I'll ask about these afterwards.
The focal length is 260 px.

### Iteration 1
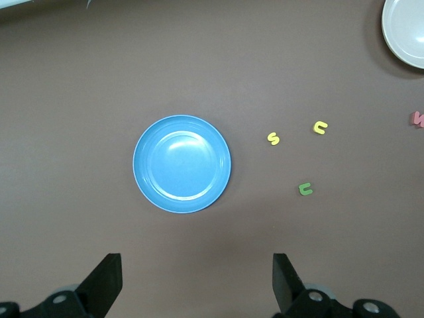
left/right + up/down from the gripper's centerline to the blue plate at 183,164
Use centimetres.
left 5.4cm; up 2.5cm


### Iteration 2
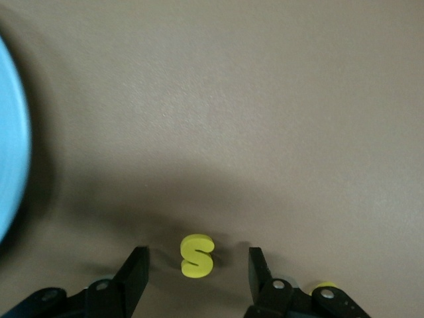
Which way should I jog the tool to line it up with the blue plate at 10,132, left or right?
left

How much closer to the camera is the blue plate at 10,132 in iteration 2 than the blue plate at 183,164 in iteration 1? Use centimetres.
40.6cm

